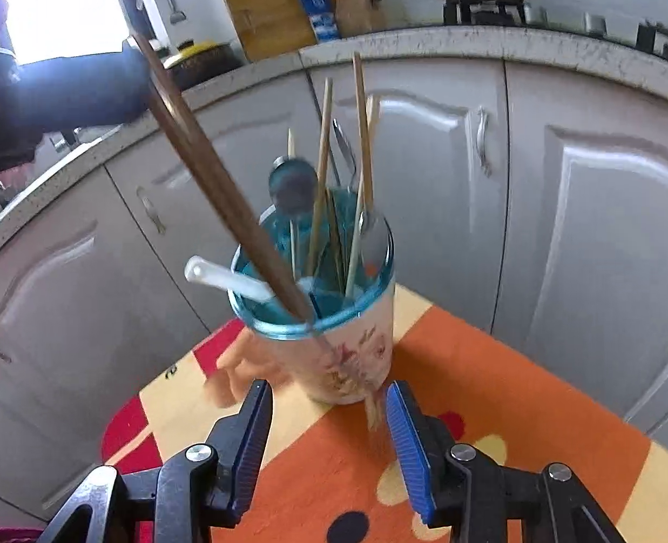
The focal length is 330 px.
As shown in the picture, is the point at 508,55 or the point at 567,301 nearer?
the point at 508,55

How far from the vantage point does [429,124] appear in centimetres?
51.1

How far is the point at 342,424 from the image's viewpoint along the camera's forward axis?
0.838ft

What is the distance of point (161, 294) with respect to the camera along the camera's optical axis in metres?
0.644

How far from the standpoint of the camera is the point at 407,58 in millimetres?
448

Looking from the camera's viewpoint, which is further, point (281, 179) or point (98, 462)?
point (98, 462)

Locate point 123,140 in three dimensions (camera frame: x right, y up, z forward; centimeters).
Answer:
(-36.0, 23.8, 46.3)

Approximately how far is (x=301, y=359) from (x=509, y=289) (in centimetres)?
51.2

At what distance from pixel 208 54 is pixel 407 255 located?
781 millimetres

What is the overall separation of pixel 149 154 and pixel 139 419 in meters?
0.460

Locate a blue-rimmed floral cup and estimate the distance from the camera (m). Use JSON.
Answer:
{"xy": [357, 354], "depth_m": 0.218}

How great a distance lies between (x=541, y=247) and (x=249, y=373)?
471 mm

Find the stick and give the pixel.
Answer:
(224, 203)

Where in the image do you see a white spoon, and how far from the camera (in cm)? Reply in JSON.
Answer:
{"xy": [224, 282], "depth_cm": 20.8}

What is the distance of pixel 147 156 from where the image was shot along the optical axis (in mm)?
520

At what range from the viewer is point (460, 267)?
0.658 m

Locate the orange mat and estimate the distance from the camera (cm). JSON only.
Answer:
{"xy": [510, 408], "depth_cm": 22.7}

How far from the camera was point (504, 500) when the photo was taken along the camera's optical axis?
54mm

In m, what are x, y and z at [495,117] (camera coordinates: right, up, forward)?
(0.232, 0.227, 0.405)

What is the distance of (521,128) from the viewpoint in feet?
1.256

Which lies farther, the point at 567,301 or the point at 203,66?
the point at 203,66
